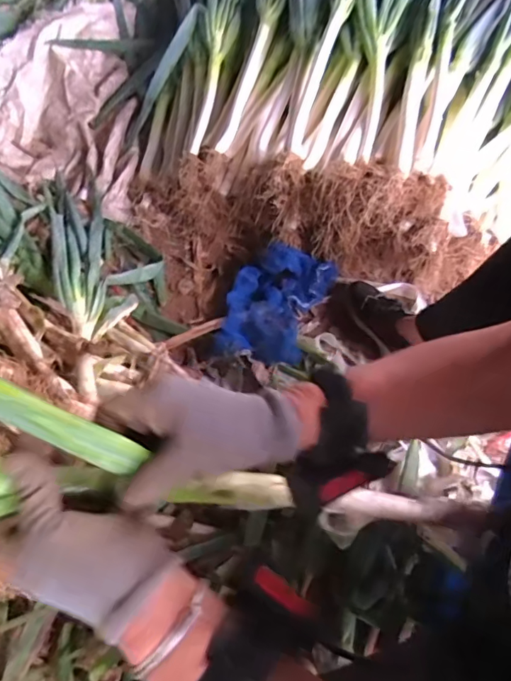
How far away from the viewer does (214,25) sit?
1.110 m

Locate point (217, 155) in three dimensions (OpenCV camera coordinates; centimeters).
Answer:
(-7.9, -38.9, 98.5)

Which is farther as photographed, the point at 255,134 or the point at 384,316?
the point at 255,134

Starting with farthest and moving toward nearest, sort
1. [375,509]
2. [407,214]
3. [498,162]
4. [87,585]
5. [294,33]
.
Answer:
[294,33] > [498,162] > [407,214] > [375,509] > [87,585]

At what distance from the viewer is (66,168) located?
1159 mm

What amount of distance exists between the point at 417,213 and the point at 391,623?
658 millimetres

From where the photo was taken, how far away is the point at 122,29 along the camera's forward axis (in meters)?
1.322

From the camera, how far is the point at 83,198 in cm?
107.8

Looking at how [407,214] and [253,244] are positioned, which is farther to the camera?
[253,244]

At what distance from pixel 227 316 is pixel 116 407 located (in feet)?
1.928

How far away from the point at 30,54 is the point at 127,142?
0.337 m

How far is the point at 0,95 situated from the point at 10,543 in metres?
1.254

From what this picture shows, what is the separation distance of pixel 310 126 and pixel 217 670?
916 millimetres

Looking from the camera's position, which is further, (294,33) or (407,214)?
(294,33)

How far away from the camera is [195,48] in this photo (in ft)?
3.809

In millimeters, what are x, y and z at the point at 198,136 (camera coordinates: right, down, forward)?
(-126, -444, 1023)

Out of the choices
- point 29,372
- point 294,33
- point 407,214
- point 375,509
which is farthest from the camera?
point 294,33

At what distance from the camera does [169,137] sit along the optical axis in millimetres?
1130

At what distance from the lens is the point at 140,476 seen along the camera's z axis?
301mm

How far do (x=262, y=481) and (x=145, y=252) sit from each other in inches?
29.39

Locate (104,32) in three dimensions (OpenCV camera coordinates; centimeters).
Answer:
(-41.7, -85.1, 129.1)

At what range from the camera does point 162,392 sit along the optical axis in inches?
12.24

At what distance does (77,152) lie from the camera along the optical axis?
1.179 m
